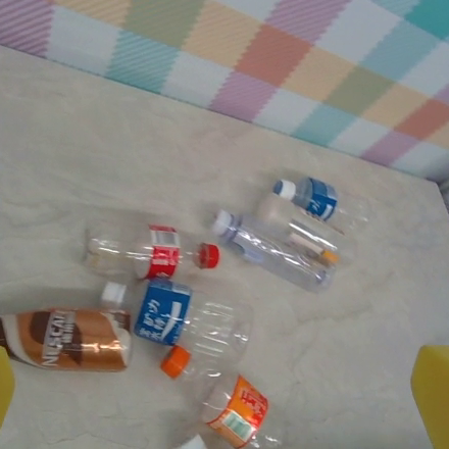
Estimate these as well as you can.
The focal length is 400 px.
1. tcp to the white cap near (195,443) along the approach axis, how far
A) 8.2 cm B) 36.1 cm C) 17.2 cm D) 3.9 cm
C
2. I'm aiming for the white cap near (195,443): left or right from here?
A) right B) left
B
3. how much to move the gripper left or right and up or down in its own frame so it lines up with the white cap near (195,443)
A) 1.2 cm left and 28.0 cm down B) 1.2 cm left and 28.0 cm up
A
